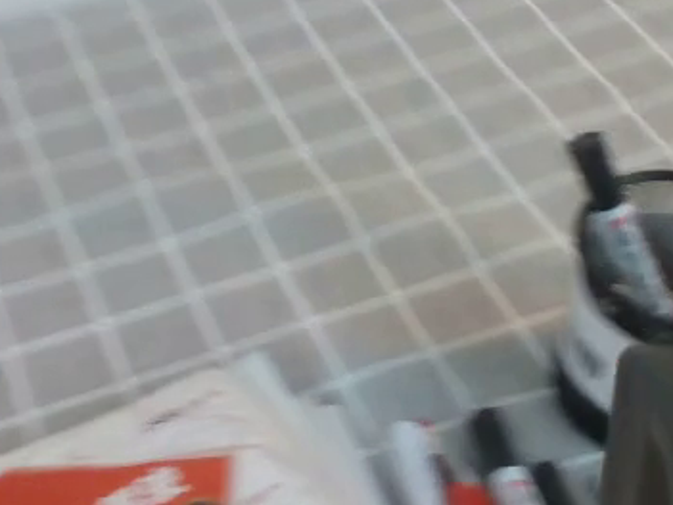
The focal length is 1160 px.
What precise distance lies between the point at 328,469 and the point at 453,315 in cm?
12.2

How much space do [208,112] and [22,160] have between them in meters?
0.113

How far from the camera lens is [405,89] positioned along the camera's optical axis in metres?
0.701

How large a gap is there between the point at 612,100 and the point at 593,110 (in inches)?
0.61

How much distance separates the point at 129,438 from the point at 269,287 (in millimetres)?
125

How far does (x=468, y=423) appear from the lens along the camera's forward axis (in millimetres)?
535

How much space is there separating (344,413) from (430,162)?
178 millimetres

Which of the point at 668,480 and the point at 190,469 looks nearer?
the point at 668,480

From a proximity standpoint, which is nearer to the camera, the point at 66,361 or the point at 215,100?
the point at 66,361

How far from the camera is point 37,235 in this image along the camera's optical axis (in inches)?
24.55

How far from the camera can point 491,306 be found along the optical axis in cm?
58.6

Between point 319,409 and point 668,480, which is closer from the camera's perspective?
point 668,480

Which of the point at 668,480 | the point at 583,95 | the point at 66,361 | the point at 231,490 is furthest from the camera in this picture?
the point at 583,95

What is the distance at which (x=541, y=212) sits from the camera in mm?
629

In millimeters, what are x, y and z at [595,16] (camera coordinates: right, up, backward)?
(164, 151, -746)

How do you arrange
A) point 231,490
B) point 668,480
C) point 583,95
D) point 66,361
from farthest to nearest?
1. point 583,95
2. point 66,361
3. point 231,490
4. point 668,480

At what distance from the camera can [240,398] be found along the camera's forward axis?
20.40 inches

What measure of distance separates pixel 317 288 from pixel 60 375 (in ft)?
0.443

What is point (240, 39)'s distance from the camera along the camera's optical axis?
737 mm

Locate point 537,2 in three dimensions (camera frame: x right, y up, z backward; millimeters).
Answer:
(130, 162, -757)

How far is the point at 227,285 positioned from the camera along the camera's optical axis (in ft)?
1.960

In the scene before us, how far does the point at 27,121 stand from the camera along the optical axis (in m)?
0.686

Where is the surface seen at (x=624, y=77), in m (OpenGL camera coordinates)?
(0.172, 0.105, -0.705)
